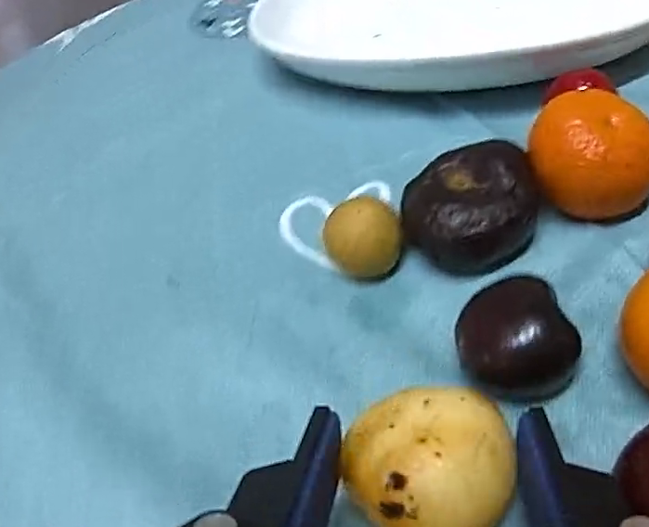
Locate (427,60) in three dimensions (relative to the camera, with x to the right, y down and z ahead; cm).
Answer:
(3.9, -8.1, 21.3)

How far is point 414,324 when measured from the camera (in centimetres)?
16.3

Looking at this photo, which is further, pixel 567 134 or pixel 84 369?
pixel 84 369

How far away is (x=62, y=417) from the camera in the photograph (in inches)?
6.69

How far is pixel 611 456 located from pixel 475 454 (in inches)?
1.67

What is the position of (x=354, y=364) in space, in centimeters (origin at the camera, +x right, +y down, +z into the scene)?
(0.8, 2.8, 15.8)

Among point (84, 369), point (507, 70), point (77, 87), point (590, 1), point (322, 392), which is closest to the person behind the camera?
point (322, 392)

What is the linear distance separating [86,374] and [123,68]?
0.289 metres

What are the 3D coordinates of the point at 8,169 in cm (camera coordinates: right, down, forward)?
(-21.0, -6.1, 33.1)

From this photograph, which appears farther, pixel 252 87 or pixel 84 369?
pixel 252 87

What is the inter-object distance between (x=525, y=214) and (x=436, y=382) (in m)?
0.059

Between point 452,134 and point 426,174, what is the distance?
53 mm

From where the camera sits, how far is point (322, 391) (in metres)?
0.155

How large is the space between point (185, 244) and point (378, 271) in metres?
0.084

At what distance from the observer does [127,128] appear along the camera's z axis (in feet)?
1.024

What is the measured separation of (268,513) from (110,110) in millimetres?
318

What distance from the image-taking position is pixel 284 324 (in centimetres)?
17.7

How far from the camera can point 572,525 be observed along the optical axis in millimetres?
75

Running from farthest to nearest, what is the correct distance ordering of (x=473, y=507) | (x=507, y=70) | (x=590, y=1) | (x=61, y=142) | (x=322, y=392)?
(x=61, y=142), (x=590, y=1), (x=507, y=70), (x=322, y=392), (x=473, y=507)

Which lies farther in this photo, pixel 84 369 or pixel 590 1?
pixel 590 1

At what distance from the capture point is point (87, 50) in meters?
0.468

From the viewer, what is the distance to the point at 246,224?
217mm

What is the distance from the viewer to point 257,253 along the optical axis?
8.00 inches
